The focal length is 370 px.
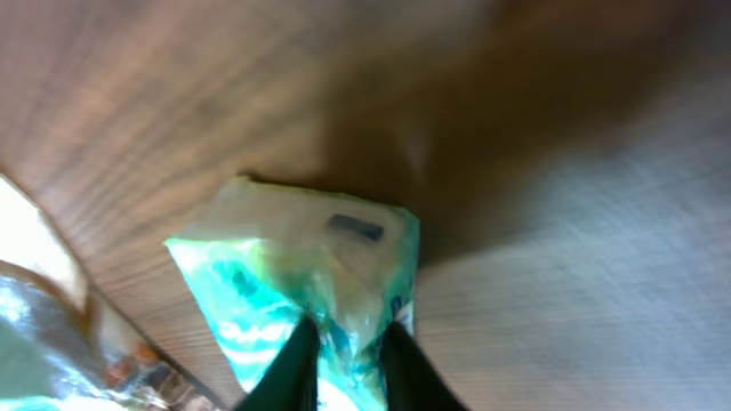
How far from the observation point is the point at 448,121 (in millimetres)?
71

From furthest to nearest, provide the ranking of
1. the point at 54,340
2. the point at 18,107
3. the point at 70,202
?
the point at 54,340, the point at 70,202, the point at 18,107

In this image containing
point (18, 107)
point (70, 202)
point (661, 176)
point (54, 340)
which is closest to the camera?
point (661, 176)

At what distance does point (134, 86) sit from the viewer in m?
0.092

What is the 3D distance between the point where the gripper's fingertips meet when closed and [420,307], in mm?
21

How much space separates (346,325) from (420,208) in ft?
0.101

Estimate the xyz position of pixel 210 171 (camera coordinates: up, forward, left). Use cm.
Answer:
(0.9, 10.1, 4.1)

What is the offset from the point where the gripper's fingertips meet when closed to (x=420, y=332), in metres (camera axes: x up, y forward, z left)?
(-0.004, 0.017, -0.018)

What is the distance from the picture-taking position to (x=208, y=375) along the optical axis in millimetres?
195

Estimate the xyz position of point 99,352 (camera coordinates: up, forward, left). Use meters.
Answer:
(-0.070, 0.172, 0.123)

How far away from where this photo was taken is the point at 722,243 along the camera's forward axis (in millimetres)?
67

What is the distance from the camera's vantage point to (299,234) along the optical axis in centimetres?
8.2

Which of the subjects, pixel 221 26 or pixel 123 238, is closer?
pixel 221 26

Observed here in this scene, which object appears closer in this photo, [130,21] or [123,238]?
[130,21]

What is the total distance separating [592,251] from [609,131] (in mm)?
27

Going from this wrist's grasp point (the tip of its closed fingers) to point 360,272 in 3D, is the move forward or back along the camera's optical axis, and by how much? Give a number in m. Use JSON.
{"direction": "back", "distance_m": 0.018}

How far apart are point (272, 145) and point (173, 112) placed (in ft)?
0.092

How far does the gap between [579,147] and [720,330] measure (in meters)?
0.053

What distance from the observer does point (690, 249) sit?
0.229 ft

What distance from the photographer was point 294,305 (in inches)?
3.25

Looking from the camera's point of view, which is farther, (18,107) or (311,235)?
(18,107)

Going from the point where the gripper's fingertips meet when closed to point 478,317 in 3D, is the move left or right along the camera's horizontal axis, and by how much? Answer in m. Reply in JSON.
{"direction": "right", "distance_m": 0.032}

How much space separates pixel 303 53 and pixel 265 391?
0.202 ft

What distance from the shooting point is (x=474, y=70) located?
0.064 meters

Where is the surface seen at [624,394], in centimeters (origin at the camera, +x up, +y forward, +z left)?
(-5.1, 9.8, -7.0)

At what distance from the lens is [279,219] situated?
8.5 cm

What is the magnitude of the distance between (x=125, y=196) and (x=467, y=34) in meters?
0.117
